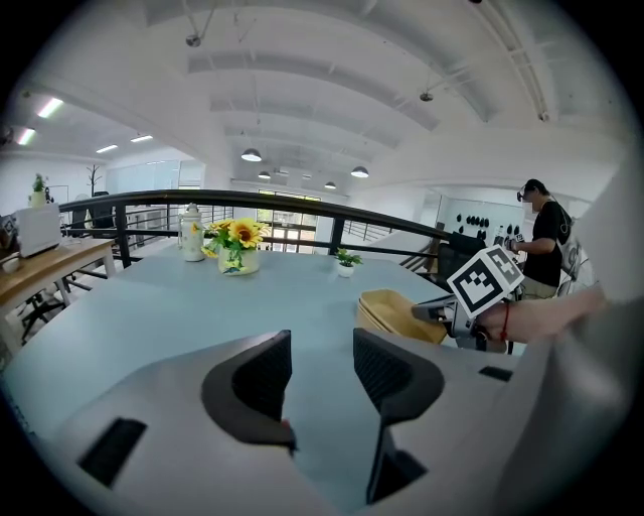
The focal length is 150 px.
Of the spot at pixel (319, 316) and the spot at pixel (299, 245), which one is farther from the camera? spot at pixel (299, 245)
Depth comparison between the spot at pixel (316, 151) and the spot at pixel (303, 375): which is farther? spot at pixel (316, 151)
How far away from the viewer does the spot at pixel (325, 282) sit, in inches? 18.6
